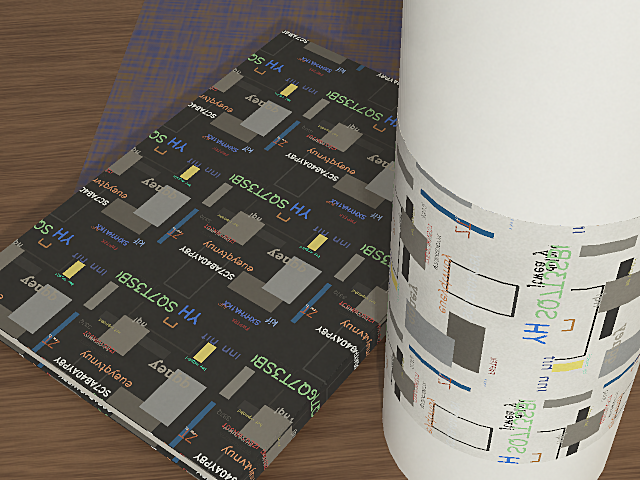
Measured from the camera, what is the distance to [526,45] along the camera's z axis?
244 millimetres

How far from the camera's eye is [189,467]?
0.409 meters

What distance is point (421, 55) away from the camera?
0.274 meters

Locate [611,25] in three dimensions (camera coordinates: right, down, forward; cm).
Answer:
(6.3, -4.6, 23.5)

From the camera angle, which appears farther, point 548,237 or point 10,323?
point 10,323

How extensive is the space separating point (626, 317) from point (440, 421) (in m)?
0.077

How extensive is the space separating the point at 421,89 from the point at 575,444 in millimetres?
147

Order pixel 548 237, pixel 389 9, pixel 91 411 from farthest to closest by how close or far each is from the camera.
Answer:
pixel 389 9 → pixel 91 411 → pixel 548 237

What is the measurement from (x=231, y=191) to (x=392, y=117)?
0.090 meters

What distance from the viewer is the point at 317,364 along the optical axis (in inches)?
16.82

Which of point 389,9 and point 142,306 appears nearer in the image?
point 142,306

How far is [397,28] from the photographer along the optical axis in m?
0.595

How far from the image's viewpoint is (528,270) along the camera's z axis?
29.5 centimetres

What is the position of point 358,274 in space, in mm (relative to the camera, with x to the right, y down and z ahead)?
(16, 14, 459)

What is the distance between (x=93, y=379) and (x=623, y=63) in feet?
0.841

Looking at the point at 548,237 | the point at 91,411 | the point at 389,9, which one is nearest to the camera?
the point at 548,237

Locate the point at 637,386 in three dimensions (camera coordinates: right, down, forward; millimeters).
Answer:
(126, 58, 434)

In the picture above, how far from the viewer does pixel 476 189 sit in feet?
0.927

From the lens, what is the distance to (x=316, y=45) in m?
0.566

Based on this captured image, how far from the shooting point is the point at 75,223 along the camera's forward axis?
481mm

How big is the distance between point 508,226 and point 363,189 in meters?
0.211

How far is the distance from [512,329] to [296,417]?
0.124 meters
